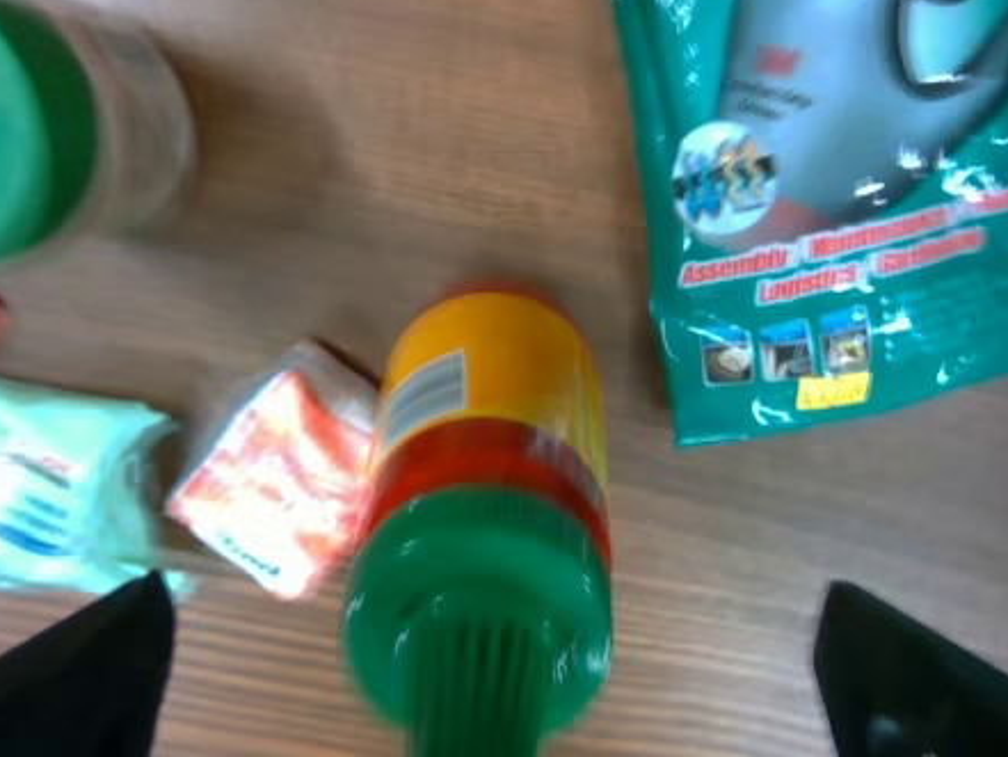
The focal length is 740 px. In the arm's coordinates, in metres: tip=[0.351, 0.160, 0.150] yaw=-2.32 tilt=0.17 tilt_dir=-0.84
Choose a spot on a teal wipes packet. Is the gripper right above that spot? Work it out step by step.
Teal wipes packet: at (849, 58)
Spot straight below the gripper: (491, 568)
Offset right in the image ≈ 0.100 m
Offset up in the image ≈ 0.083 m
Image right, in the arm's axes = (cos(yaw), sin(yaw)) = (cos(-2.32), sin(-2.32)) = (-0.681, -0.732)
Image up, in the arm's axes = (-sin(yaw), cos(yaw)) = (0.732, -0.681)
Move = offset right · image right + offset up · image up = 0.100 · (-0.681, -0.732) + 0.083 · (0.732, -0.681) = (-0.007, -0.130) m
Target = tip + move = (0.351, 0.160) + (-0.007, -0.130) = (0.344, 0.030) m
Distance to move = √((-0.007)² + (-0.130)²) = 0.130 m
Lined up (within 0.02 m)? 0.130 ≥ 0.02, so no
